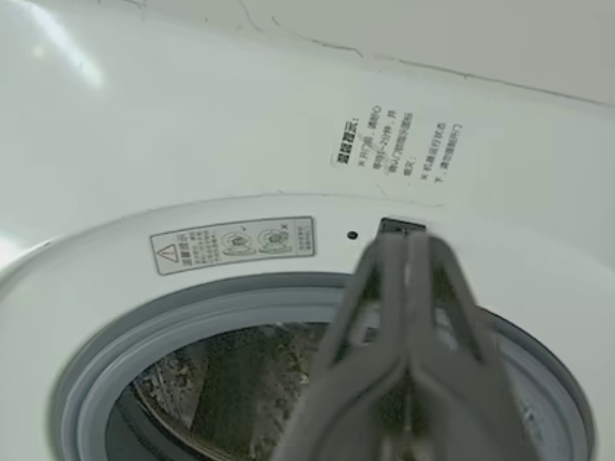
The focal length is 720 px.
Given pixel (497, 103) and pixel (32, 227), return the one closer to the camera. Pixel (497, 103) is nearer.
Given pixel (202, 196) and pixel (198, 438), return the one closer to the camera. Pixel (202, 196) is nearer.
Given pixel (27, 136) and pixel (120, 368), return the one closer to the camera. Pixel (27, 136) is nearer.
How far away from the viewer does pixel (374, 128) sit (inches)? Pixel (374, 128) sits about 11.4 inches away.
